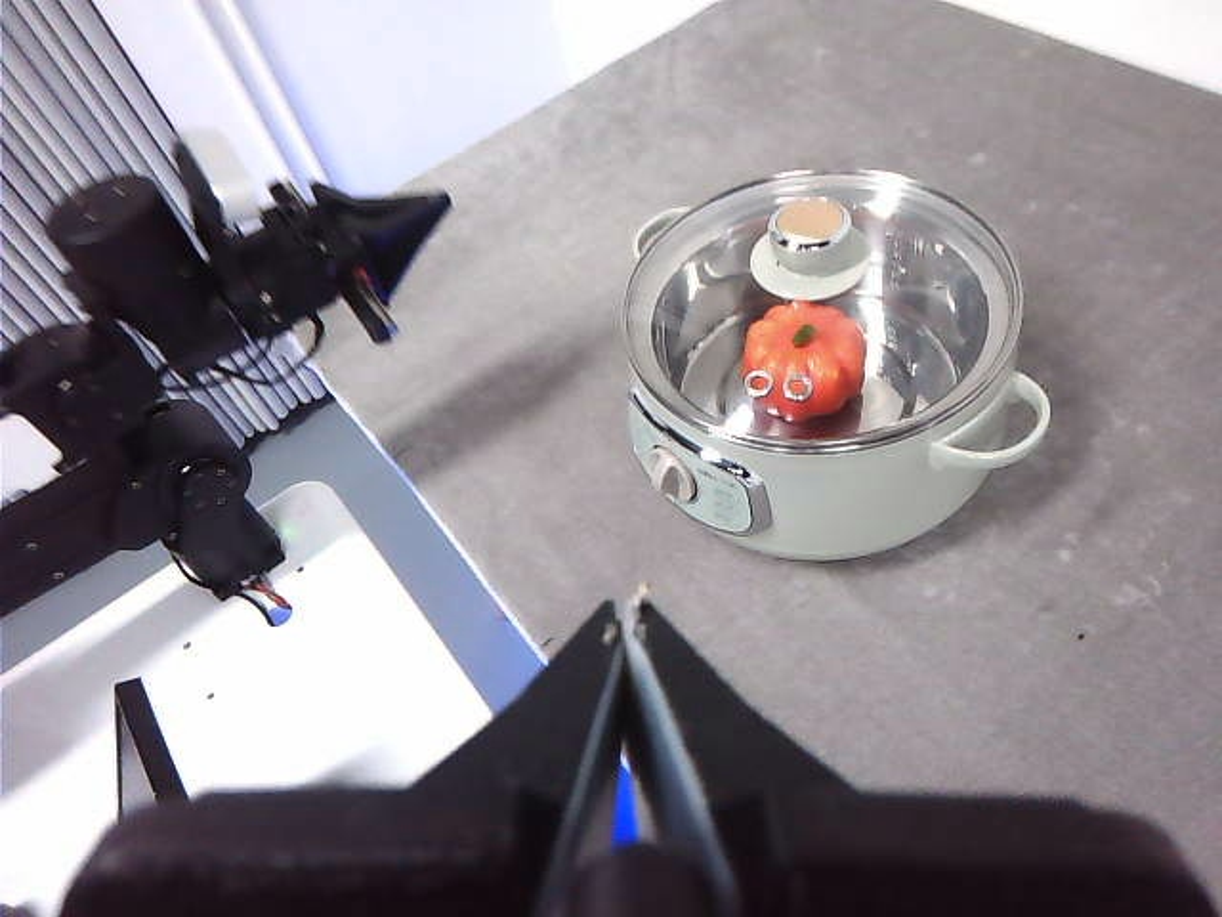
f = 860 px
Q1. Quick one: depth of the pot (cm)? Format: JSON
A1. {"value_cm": 54.9}

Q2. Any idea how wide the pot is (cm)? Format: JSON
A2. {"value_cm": 23.7}

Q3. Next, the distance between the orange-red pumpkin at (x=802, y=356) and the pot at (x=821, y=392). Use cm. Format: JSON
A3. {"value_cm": 2.6}

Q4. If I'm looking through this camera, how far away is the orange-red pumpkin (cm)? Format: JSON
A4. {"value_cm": 54.7}

